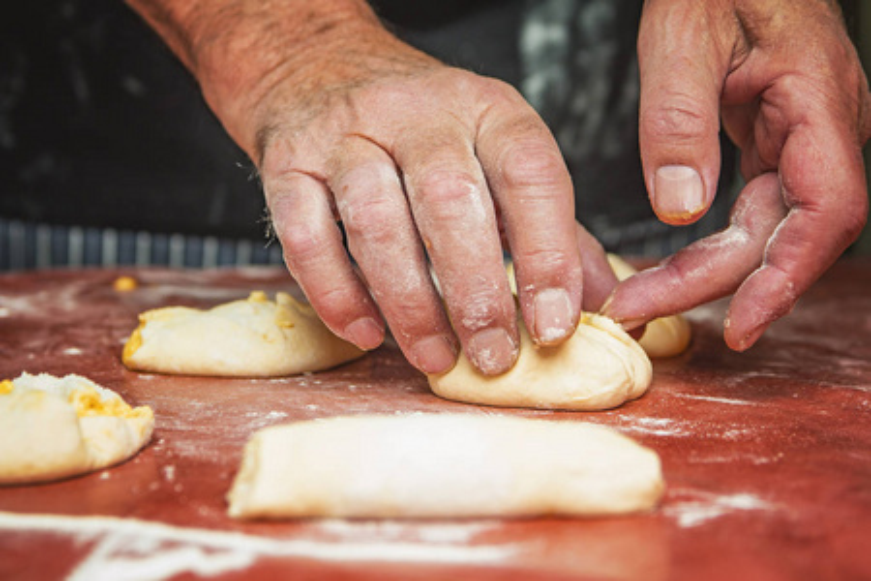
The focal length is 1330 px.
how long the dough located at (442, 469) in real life About 4.5 inches.
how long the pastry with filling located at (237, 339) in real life About 3.6 inches.
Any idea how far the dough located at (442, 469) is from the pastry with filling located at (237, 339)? About 6.6 inches.
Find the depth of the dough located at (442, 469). About 14.3 inches.
